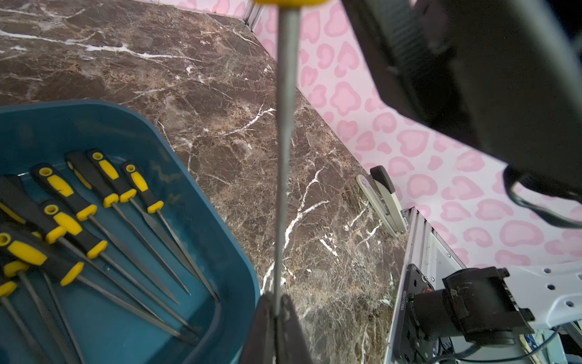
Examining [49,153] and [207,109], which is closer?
[49,153]

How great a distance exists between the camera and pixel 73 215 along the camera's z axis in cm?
18.6

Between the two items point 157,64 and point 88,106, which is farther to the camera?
point 157,64

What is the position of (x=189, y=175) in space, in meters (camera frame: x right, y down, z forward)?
(-0.103, -0.006, 0.215)

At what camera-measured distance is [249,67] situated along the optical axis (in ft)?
1.701

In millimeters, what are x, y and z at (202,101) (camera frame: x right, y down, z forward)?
(-153, -130, 369)

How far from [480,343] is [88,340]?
1.466ft

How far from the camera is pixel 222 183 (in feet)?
1.028

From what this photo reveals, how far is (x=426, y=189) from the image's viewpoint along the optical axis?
0.643 m

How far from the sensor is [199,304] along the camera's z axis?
0.219 meters

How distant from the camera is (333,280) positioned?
350 millimetres

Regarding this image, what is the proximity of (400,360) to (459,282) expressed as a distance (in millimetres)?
141

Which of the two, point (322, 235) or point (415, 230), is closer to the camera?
point (322, 235)

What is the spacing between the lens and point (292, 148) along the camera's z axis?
1.496ft

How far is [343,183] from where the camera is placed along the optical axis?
1.661ft

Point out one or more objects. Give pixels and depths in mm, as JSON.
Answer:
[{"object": "storage box", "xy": [191, 196], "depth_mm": 218}, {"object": "counter", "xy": [205, 68], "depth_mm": 418}]

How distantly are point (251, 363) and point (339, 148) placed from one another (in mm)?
556

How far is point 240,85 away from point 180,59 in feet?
0.389
